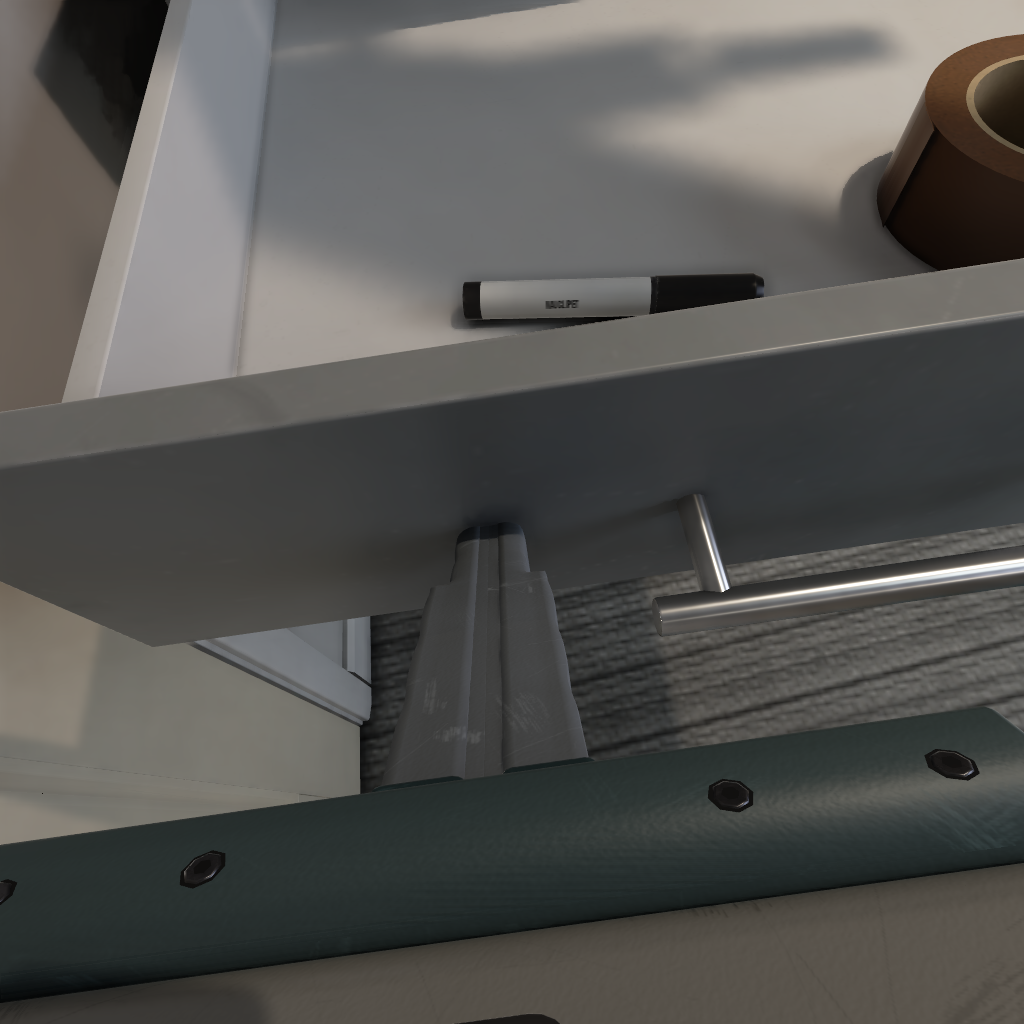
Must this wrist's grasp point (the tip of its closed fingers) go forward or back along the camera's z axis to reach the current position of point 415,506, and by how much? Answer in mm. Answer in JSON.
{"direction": "back", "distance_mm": 20}

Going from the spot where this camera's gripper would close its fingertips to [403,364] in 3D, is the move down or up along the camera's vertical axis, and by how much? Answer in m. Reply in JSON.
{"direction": "up", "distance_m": 0.052}

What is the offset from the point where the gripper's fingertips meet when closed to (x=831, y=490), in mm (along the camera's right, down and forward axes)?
(116, -23, 5)

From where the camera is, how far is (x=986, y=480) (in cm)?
22.1

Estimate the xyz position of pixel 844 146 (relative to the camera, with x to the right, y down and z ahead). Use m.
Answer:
(0.181, -0.198, 0.335)

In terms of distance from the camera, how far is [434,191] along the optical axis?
34.6 centimetres

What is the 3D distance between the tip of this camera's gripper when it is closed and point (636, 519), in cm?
5.1

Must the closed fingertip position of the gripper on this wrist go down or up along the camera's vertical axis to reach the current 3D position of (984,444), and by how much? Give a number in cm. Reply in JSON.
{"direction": "up", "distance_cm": 3.7}

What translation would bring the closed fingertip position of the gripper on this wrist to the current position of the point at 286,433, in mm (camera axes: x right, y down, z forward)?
(-48, -34, -60)

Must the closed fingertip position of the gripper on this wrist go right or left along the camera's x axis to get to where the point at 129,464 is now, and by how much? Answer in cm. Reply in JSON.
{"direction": "left", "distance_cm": 8.8}

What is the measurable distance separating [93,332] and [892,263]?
339mm

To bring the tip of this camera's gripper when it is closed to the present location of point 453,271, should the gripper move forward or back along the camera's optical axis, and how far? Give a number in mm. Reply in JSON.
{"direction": "forward", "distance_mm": 108}

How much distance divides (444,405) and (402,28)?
0.424 metres

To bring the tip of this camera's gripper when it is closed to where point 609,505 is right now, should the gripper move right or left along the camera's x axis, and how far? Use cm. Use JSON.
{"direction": "right", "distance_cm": 3.8}

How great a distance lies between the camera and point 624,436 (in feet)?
0.547

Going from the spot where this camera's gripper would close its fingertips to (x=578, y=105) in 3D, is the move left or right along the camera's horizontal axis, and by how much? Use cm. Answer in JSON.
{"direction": "right", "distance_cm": 4.6}

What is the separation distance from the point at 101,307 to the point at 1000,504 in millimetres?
342

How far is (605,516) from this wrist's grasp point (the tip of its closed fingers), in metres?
0.040

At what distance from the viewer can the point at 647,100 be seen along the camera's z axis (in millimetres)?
368

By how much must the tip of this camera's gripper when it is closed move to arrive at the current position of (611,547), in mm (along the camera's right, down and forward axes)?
(44, -2, 26)
